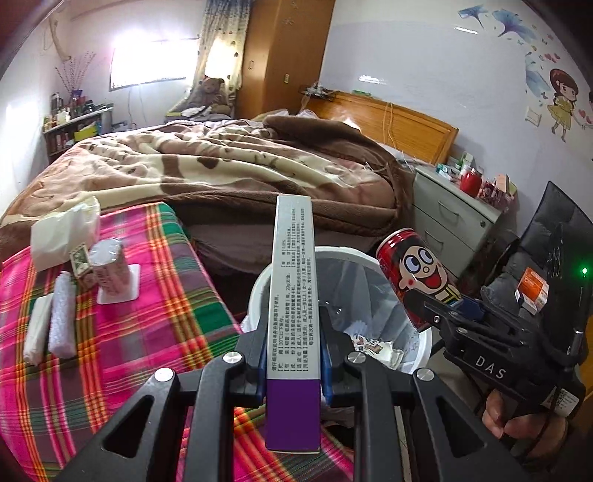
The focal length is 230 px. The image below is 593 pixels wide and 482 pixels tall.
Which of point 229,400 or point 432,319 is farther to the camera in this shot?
point 432,319

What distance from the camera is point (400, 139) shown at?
3.726ft

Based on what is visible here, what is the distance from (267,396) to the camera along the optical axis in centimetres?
7.4

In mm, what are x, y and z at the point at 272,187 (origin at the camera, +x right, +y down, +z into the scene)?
(-59, -196, 633)

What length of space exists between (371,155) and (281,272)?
100.4cm

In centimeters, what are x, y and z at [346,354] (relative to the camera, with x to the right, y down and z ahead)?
(2.0, 3.7, 8.0)

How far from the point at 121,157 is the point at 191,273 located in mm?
834

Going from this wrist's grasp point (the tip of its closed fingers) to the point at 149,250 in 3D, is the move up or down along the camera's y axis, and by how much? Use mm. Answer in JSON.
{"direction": "up", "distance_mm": 43}

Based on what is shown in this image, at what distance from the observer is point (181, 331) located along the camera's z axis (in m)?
0.209

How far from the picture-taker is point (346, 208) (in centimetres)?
65.1

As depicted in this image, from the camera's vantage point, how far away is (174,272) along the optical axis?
26.7 centimetres

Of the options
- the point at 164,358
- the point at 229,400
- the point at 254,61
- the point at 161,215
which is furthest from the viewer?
the point at 254,61

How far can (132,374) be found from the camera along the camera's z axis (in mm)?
159

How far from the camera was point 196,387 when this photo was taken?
66mm

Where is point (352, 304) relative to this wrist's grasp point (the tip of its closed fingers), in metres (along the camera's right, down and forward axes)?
(0.103, 0.050, 0.253)

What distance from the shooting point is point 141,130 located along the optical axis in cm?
103.9

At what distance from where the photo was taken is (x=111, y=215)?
0.327 m

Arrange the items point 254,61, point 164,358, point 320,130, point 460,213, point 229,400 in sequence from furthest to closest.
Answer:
point 254,61 > point 320,130 > point 460,213 > point 164,358 > point 229,400

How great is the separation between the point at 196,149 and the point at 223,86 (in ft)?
6.137

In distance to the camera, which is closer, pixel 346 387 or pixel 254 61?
pixel 346 387

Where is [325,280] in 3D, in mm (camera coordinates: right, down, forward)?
(51, 38, 366)

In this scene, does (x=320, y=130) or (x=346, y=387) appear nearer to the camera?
(x=346, y=387)

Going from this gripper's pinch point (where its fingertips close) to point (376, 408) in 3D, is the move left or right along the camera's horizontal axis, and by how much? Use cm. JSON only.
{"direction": "right", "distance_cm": 2.4}

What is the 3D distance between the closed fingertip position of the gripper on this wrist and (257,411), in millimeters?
110

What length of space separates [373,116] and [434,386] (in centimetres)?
163.0

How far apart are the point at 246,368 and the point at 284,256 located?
5.6 cm

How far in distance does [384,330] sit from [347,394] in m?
0.325
